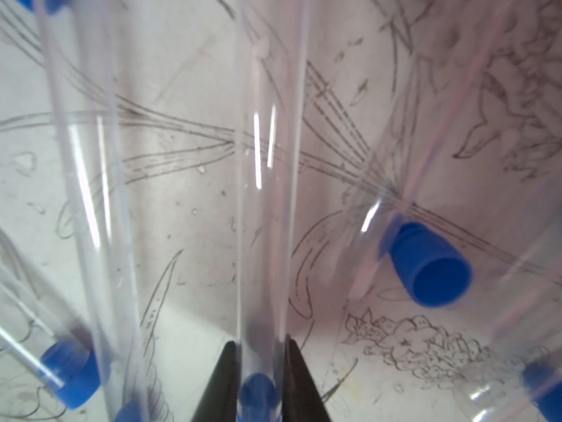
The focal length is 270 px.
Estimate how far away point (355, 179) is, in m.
0.079
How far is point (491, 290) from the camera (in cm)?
9.2
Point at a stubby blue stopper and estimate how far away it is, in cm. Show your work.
Pixel: (67, 357)
Endpoints: (48, 349), (93, 393)
Size in pixels = √((93 - 48)² + (393 - 349)²) = 63 px
True size ≈ 2.2 cm
Depth = focal length × true size / size in pixels = 270 × 2.2 / 63 = 9.4 cm
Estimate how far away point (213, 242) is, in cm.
8.8
